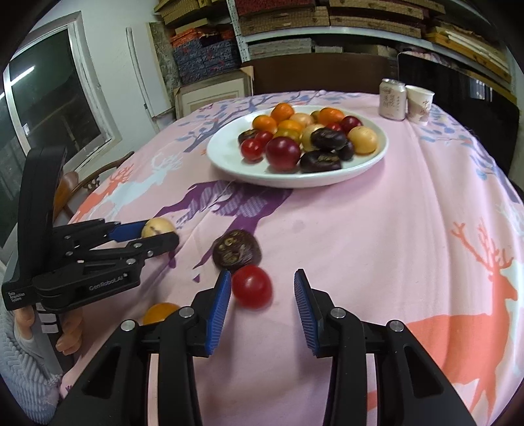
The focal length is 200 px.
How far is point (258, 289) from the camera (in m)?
0.13
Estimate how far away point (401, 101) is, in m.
0.30
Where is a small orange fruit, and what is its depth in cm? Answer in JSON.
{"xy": [160, 311], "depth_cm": 11.5}
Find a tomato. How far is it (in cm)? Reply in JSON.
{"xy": [252, 287], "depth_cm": 13.0}
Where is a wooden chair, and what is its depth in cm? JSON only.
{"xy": [92, 179], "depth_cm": 79.0}
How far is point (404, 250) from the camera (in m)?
0.14
